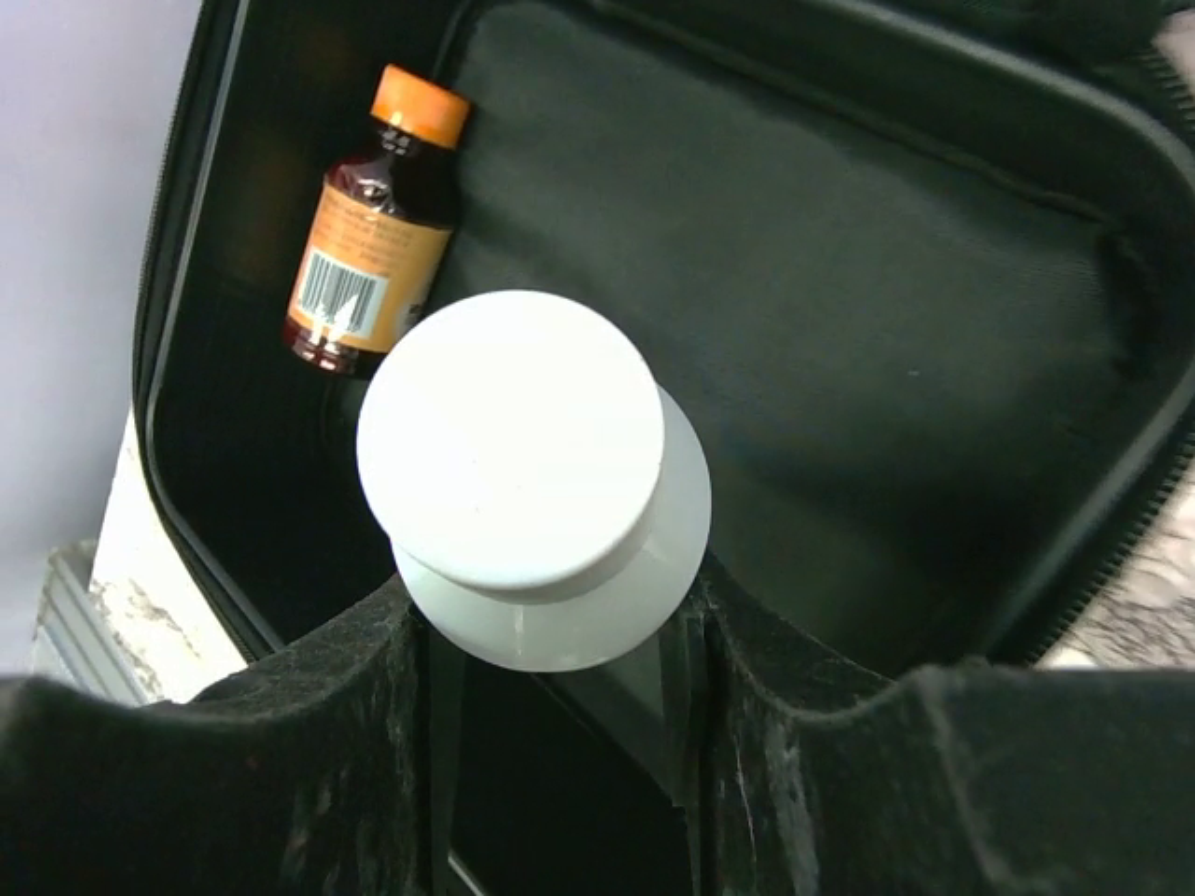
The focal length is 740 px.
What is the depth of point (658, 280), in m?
0.23
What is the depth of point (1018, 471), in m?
0.18
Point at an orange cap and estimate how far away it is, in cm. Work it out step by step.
Pixel: (424, 111)
Edge pixels: (378, 89), (461, 127)
Apparent span = √((461 − 378)² + (127 − 89)²) = 91 px
Real span ≈ 2.8 cm
Depth = focal length × real span ÷ apparent span = 740 × 2.8 ÷ 91 = 22.8 cm
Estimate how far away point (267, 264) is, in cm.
25.8
